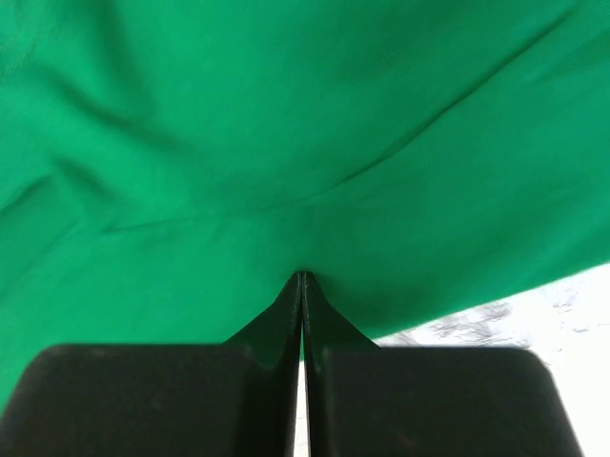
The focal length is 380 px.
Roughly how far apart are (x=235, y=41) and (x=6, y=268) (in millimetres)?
155

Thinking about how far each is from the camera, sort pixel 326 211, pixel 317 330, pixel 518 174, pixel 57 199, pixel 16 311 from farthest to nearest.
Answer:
pixel 16 311, pixel 57 199, pixel 326 211, pixel 518 174, pixel 317 330

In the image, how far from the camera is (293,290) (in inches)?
4.83

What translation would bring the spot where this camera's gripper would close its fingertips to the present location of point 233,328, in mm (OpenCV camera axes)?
(-31, 24, 16)

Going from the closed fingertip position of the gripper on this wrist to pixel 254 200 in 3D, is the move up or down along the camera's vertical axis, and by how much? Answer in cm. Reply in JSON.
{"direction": "up", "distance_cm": 3.1}

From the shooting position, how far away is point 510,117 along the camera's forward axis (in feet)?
0.360

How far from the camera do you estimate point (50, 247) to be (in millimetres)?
168

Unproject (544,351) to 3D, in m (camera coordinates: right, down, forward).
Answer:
(0.090, 0.045, 0.139)

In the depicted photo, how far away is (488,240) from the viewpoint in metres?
0.124

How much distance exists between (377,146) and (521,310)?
0.262 feet

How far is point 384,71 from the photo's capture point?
0.112 metres

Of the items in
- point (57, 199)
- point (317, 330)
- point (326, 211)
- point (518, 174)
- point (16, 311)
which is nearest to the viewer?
point (317, 330)

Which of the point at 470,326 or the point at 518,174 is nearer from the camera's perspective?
the point at 518,174

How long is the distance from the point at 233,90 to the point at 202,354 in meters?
0.108

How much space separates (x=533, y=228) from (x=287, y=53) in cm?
9.6

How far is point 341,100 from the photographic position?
11.8cm

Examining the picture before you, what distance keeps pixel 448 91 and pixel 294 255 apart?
0.251ft

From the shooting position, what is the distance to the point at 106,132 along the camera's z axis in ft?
0.453

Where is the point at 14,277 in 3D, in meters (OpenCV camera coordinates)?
(-0.140, 0.022, 0.178)

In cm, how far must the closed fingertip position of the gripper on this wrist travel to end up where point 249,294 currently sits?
2.4

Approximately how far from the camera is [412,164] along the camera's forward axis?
121 mm

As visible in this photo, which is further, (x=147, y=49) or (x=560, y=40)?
(x=147, y=49)

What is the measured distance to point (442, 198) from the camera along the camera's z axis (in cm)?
12.3

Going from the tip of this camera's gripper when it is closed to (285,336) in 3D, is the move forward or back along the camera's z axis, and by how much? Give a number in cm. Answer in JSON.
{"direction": "back", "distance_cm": 6.4}

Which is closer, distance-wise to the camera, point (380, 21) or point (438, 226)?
point (380, 21)

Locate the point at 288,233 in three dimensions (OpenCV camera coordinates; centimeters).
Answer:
(-0.6, 0.0, 14.1)

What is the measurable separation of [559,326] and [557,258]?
0.097 feet
